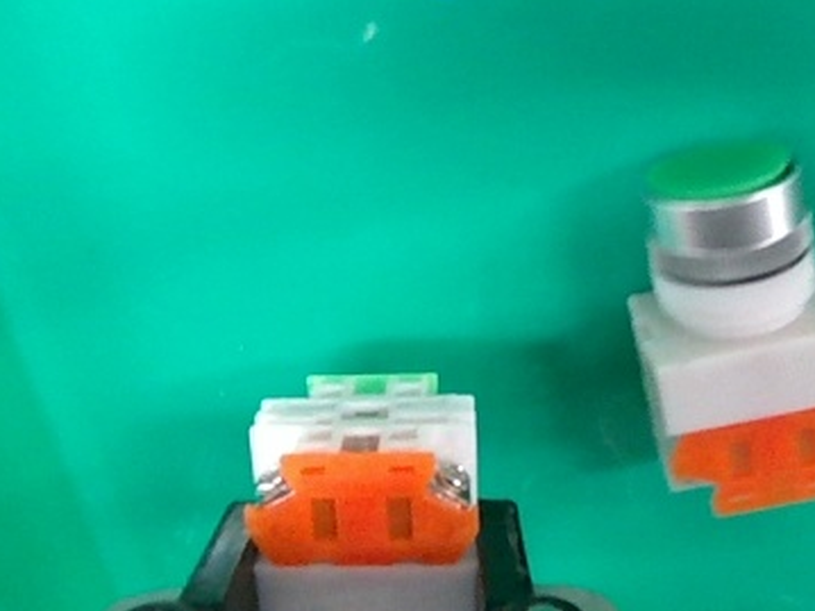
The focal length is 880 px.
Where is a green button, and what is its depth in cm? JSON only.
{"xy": [702, 173], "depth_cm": 15.6}
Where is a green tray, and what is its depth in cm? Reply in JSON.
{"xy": [173, 60], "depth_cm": 16.1}
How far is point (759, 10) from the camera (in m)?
0.15
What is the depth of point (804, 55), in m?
0.16
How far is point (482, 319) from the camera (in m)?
0.18
